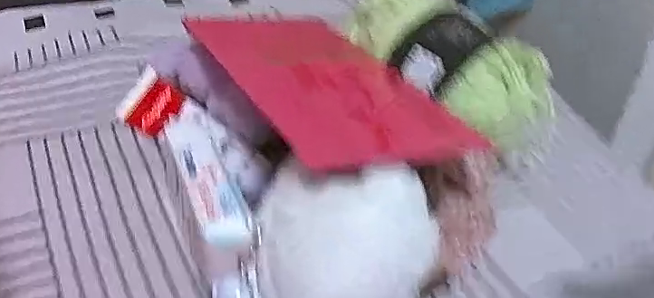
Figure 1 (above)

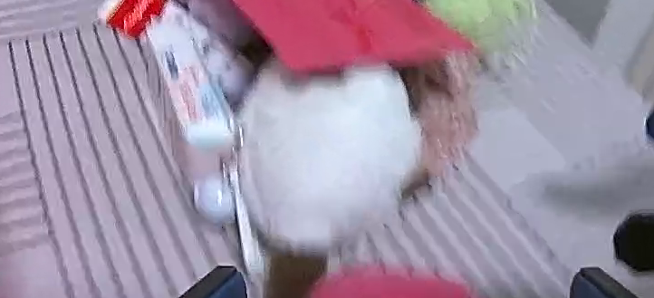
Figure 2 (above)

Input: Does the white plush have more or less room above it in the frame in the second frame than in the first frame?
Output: less
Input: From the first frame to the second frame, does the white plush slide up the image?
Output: yes
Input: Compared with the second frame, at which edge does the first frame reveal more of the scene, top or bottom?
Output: top
